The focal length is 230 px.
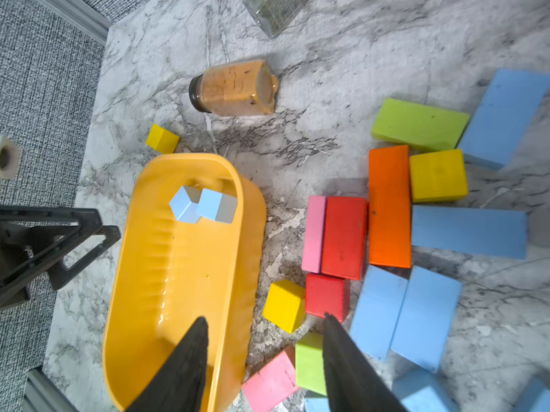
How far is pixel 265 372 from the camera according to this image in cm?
21.9

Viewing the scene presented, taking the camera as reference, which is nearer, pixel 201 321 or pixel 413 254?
pixel 201 321

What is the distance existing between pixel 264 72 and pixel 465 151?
19.1cm

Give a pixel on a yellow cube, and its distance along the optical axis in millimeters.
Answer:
[283,305], 205 millimeters

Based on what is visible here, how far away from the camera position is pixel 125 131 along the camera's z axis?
43.9 cm

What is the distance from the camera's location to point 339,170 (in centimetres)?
23.0

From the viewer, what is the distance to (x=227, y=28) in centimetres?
34.1

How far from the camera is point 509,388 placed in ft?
0.52

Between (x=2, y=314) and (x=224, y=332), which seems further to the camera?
(x=2, y=314)

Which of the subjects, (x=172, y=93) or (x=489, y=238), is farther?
(x=172, y=93)

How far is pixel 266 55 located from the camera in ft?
0.98

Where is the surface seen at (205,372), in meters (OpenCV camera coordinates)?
(-0.027, 0.061, 0.092)

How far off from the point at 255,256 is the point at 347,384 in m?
0.16

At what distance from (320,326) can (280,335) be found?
0.04 metres

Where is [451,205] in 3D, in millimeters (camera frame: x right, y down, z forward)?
(136, -1, 188)

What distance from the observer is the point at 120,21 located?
0.53 metres

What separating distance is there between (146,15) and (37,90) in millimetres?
291

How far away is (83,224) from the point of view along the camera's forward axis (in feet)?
0.57
